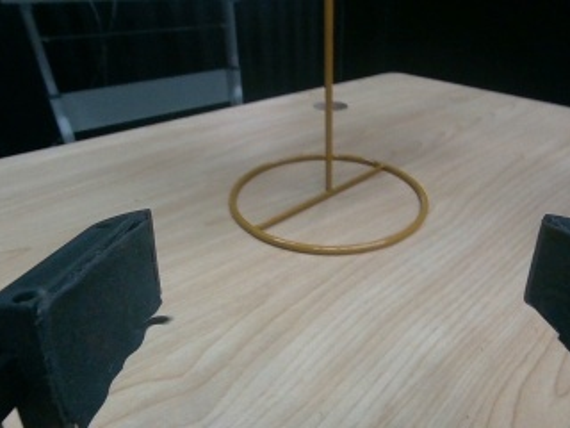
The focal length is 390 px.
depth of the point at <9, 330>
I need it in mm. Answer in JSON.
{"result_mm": 57}
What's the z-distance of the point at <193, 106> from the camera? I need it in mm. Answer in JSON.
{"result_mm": 1847}
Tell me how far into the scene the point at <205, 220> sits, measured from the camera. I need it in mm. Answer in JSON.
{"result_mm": 297}
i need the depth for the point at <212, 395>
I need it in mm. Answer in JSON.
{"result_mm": 172}
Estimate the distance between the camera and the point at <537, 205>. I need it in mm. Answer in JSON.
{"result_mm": 297}
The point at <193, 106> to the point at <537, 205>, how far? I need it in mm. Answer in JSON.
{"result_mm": 1746}
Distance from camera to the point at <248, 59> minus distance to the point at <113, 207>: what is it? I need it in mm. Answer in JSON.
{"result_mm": 1984}
